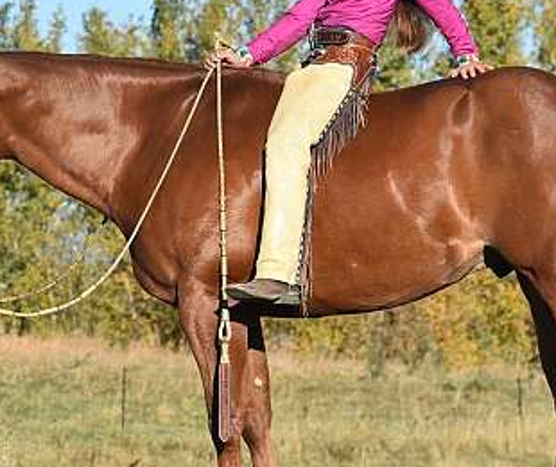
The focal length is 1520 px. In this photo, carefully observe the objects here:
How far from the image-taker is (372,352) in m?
30.0

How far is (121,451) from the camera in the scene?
19.8m

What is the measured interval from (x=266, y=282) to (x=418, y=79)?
3251 cm

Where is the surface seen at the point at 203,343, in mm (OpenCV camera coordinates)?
(-362, 537, 7398)

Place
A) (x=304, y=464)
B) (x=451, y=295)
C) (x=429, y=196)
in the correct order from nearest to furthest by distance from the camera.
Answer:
1. (x=429, y=196)
2. (x=304, y=464)
3. (x=451, y=295)

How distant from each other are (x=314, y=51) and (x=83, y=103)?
1.23m

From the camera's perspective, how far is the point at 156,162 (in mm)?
7680

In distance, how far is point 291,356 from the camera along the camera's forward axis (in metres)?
31.2

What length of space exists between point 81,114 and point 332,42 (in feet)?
4.44

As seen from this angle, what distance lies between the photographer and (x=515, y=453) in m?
19.7

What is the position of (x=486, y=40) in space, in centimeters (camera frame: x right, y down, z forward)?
(577, -533, 4188)

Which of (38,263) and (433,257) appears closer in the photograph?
(433,257)

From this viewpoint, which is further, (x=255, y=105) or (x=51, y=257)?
(x=51, y=257)

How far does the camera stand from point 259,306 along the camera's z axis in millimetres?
7537

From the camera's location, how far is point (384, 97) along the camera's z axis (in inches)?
296

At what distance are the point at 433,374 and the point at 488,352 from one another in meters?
9.43

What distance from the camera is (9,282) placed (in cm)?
3957

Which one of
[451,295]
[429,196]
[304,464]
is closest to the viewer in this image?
[429,196]

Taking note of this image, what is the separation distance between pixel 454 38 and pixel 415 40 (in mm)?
273

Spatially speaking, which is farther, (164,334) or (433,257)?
(164,334)

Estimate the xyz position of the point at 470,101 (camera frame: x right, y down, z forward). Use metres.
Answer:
(0.92, -0.63, 7.27)

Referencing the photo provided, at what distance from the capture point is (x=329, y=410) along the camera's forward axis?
23137 mm

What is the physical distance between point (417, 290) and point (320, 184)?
71cm
